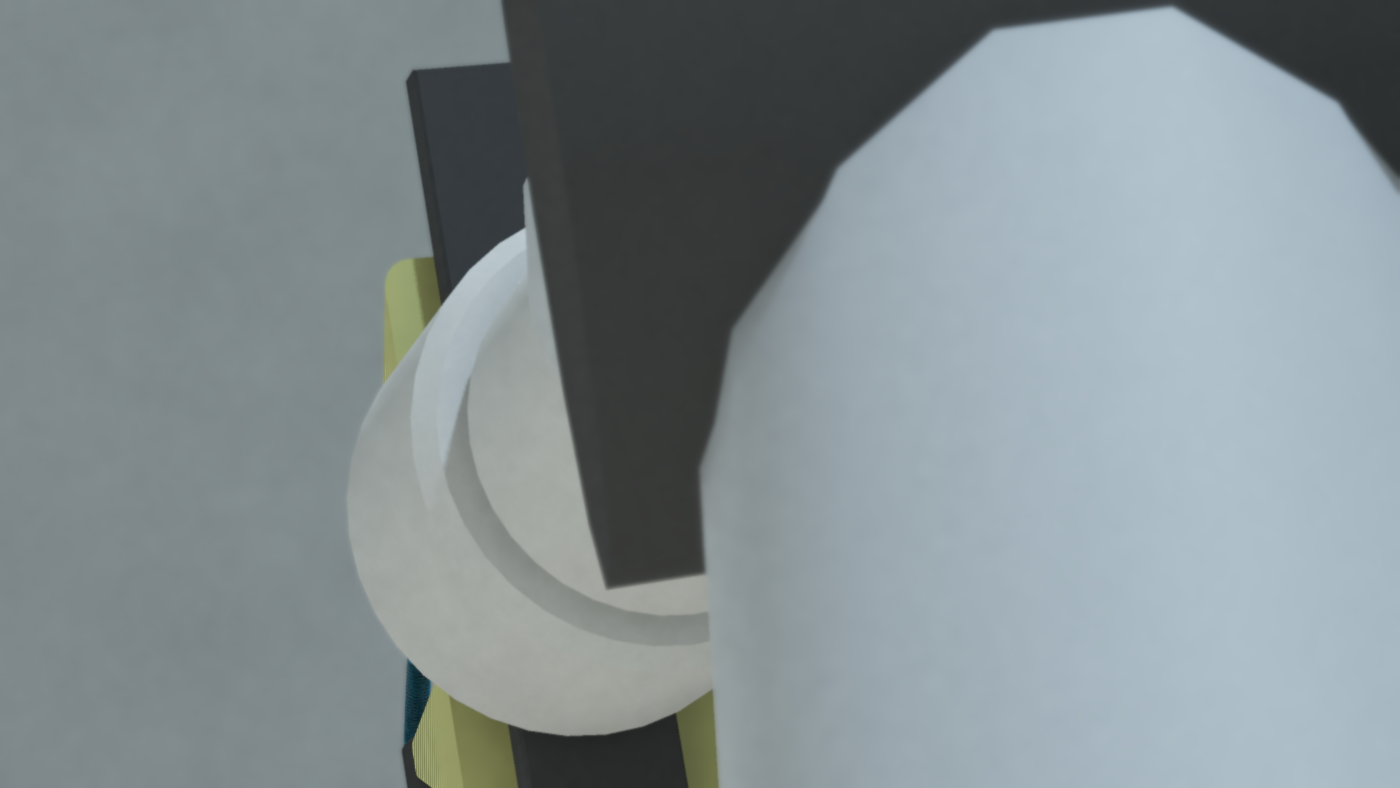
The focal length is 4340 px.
The spot at pixel (1018, 282) has a depth from the camera of 343 millimetres.
Looking at the spot at pixel (235, 193) and the spot at pixel (693, 51), what sits nearer the lens is the spot at pixel (693, 51).
Of the spot at pixel (1161, 392) and the spot at pixel (160, 111), the more distant from the viewpoint is the spot at pixel (160, 111).
Of the spot at pixel (1145, 179) and the spot at pixel (468, 689), the one sitting further away is the spot at pixel (468, 689).
The spot at pixel (693, 51) and the spot at pixel (160, 111) are 1430 millimetres apart.
The distance separating the spot at pixel (1161, 392) and the spot at pixel (468, 689) is roughly 239 millimetres.
